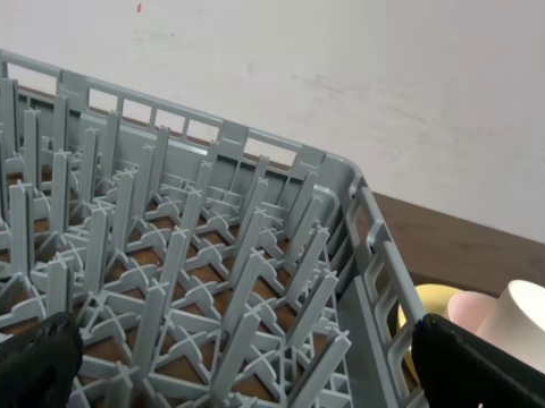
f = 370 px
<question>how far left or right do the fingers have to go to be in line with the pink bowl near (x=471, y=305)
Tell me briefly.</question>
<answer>Estimate: 23.3 centimeters to the right.</answer>
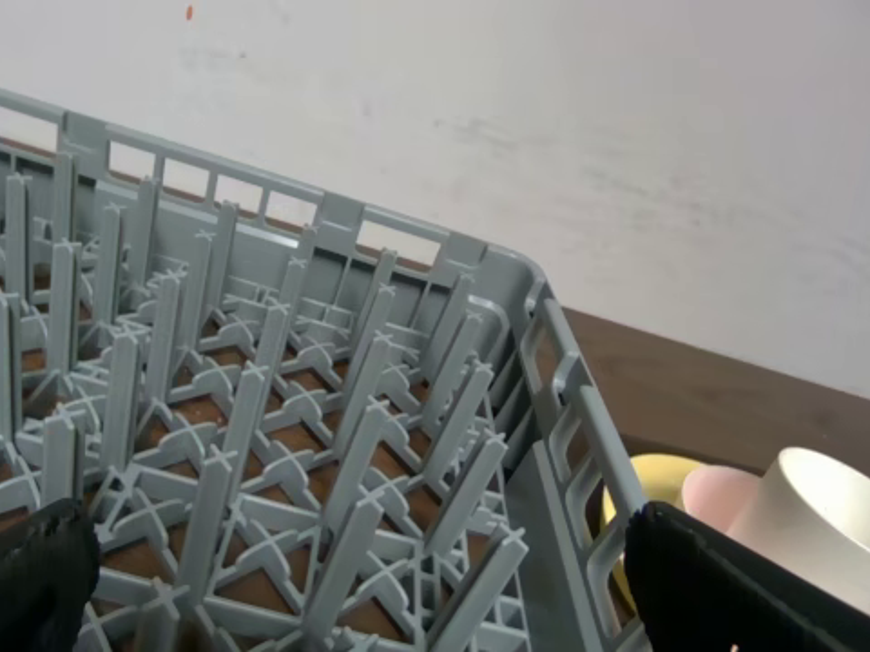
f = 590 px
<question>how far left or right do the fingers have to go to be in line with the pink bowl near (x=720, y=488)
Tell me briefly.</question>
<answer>Estimate: 23.2 centimeters to the right.</answer>
